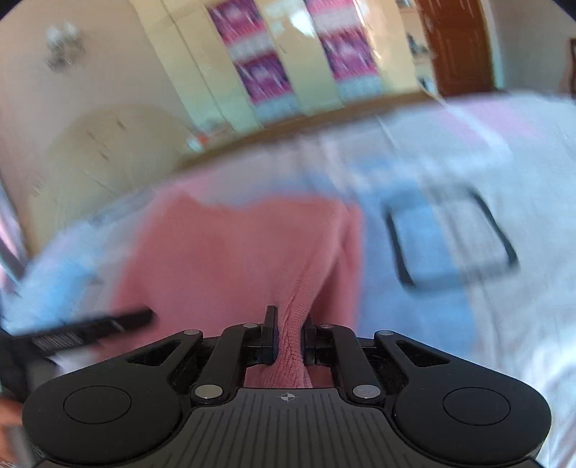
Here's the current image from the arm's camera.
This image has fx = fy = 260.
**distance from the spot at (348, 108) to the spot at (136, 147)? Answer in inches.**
I get 58.5 inches.

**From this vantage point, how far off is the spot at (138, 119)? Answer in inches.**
The camera is 62.6 inches from the spot at (138, 119).

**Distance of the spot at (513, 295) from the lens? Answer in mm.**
Approximately 141 millimeters.

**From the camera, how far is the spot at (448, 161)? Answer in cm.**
The depth is 26.6 centimeters.

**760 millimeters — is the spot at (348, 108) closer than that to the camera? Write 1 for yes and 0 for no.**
0

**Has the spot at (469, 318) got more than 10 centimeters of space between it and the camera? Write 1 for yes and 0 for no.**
1

